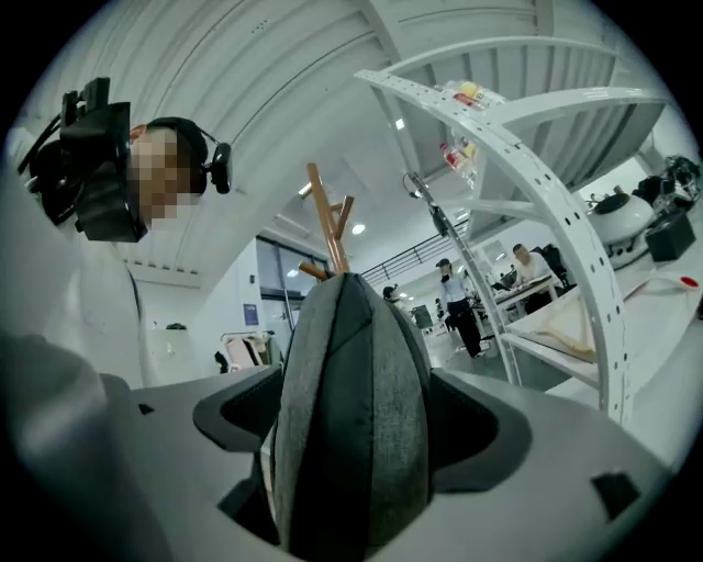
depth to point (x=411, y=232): 5.6 meters
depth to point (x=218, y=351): 1.8 meters
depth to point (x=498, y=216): 0.5 meters
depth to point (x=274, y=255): 4.4 meters
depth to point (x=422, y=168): 0.7 meters
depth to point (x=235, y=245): 1.7 meters
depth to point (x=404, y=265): 5.7 meters
